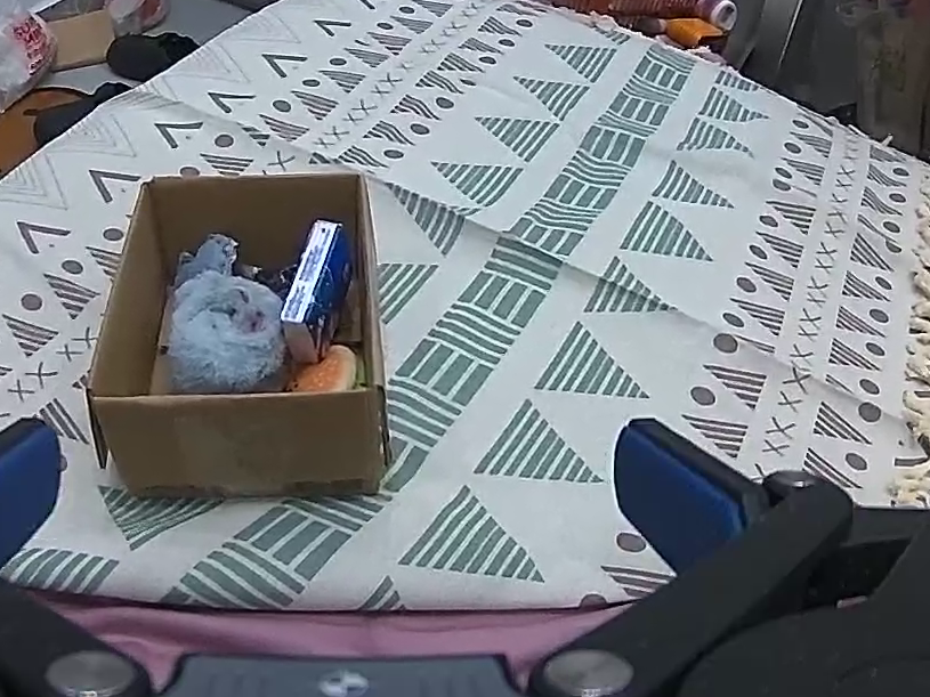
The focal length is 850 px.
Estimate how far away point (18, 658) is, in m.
0.060
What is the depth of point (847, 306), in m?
0.602
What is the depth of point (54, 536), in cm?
43.5
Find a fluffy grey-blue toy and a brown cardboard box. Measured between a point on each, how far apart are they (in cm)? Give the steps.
Fluffy grey-blue toy: pixel (225, 346), depth ≈ 48.5 cm
Brown cardboard box: pixel (168, 443), depth ≈ 43.4 cm
Difference in the image plane ≈ 5.2 cm
Depth difference = 48.5 - 43.4 = 5.1 cm
Total distance = √(difference in the image plane² + depth difference²) = √(5.2² + 5.1²) = 7.3 cm
